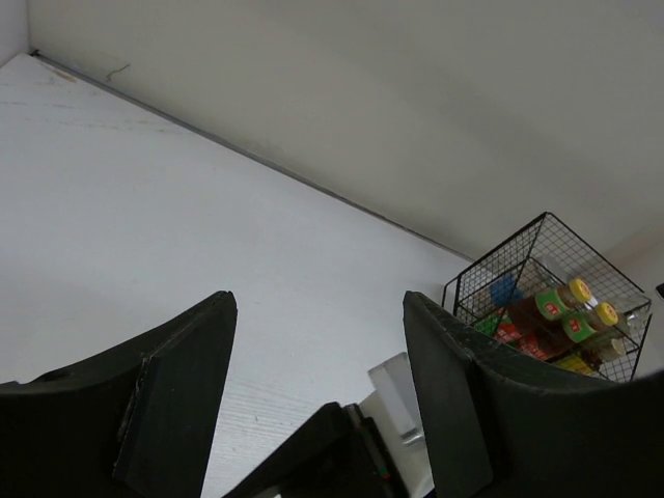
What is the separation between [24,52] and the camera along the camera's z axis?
1.831ft

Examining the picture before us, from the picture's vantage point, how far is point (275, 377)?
486mm

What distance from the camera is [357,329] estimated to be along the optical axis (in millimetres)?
601

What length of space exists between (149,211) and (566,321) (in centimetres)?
60.3

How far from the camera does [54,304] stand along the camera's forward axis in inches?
15.76

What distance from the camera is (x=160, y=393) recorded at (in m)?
0.09

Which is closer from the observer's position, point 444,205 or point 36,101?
point 36,101

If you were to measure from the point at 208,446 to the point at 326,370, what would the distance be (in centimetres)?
42.4

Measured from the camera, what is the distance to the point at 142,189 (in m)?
0.53

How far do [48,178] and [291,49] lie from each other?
1.169ft

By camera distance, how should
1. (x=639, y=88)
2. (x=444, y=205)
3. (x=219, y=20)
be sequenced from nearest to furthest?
(x=219, y=20), (x=639, y=88), (x=444, y=205)

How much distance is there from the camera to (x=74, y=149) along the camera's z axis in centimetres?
50.8

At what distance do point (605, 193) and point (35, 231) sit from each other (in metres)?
0.93

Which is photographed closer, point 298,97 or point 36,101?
point 36,101

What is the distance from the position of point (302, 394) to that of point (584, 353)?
0.46 meters

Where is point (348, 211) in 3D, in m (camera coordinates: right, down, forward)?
(0.024, -0.081, 0.751)

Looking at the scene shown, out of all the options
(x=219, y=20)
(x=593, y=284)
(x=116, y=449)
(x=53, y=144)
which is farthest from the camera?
(x=593, y=284)

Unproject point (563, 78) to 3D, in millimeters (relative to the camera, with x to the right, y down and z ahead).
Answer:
(348, -268, 610)

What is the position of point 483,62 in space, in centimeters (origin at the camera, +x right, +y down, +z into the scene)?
(21.9, -28.2, 59.1)

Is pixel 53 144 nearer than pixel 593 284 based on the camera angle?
Yes

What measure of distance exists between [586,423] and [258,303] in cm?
50.4

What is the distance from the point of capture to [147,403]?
8.0 cm

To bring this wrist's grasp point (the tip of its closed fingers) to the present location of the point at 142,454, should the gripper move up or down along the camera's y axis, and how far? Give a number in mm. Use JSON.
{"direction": "down", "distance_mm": 23}

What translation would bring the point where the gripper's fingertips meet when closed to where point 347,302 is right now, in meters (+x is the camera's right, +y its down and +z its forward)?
(0.024, 0.056, 0.471)

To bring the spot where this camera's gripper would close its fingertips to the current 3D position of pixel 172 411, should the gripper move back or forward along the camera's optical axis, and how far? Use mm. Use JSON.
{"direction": "back", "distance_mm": 58}

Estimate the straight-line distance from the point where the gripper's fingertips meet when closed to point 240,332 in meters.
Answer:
0.37

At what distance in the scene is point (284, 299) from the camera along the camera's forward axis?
0.56m
